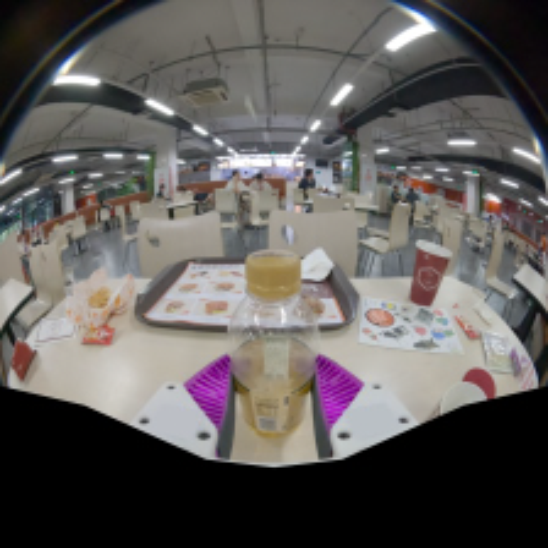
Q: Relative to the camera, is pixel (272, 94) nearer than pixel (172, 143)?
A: yes
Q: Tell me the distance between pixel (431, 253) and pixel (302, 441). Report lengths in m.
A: roughly 0.38 m
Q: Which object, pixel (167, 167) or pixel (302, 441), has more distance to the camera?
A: pixel (167, 167)
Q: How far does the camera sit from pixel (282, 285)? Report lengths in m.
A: roughly 0.09 m
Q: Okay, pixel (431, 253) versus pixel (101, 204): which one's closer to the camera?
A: pixel (431, 253)
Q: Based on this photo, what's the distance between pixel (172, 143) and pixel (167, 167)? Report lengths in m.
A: roughly 0.87 m
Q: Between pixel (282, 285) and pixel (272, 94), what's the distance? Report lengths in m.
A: roughly 5.58 m
